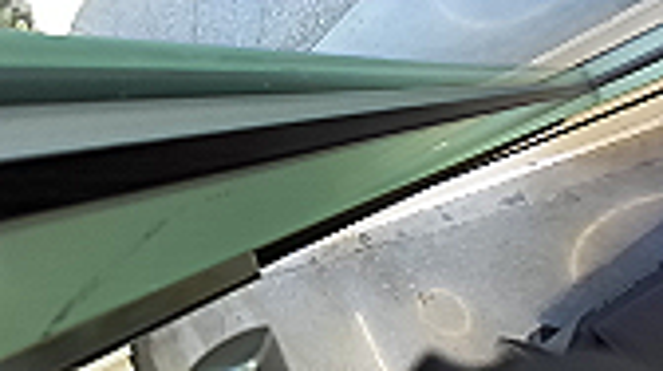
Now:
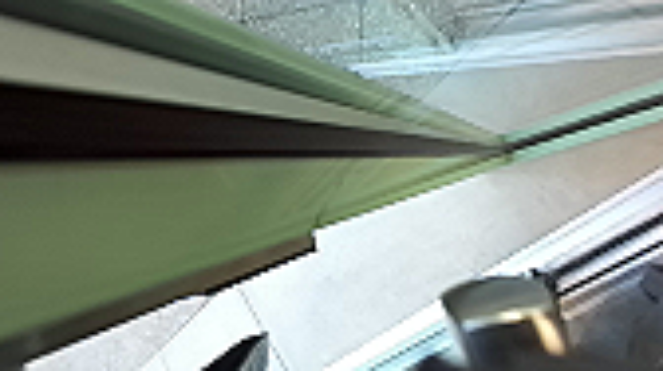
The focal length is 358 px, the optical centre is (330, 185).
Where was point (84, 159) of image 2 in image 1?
on the gripper
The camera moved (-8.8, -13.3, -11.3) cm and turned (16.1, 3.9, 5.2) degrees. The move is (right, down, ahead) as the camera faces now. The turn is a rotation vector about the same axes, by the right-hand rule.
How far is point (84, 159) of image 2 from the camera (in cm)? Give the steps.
In image 1: it moves with the camera, so can't triangulate
Depth ≈ 10.7 cm
